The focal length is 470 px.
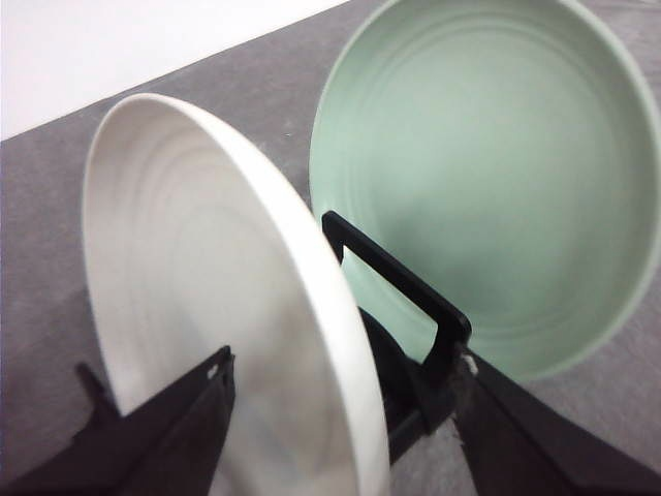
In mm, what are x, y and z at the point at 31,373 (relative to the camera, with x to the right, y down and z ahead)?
(-196, 79, 296)

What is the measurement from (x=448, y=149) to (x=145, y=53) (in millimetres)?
404

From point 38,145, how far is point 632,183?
1.627 ft

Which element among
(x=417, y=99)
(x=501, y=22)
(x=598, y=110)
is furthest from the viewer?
(x=417, y=99)

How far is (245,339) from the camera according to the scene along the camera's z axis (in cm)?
19.7

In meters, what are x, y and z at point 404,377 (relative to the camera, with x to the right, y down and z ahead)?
(0.033, 0.072, 0.260)

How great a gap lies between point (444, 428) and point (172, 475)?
0.209 meters

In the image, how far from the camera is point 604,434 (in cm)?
26.1

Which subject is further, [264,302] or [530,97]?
[530,97]

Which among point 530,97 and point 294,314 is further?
point 530,97

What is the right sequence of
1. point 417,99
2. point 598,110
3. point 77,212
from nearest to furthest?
point 598,110, point 417,99, point 77,212

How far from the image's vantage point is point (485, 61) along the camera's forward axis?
239mm

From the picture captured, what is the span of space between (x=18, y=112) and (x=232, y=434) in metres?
0.436

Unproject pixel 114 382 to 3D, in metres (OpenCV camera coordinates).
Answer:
(-0.121, 0.071, 0.249)

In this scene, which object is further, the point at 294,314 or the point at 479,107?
the point at 479,107

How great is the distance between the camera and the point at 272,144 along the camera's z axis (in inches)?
17.58

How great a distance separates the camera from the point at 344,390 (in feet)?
0.351

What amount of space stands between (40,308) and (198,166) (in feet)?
0.726

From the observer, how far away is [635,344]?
296 mm

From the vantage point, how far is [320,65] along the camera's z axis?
0.546 m

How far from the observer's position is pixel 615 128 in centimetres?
19.6

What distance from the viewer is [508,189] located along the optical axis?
0.246 m

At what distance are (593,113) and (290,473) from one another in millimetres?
199
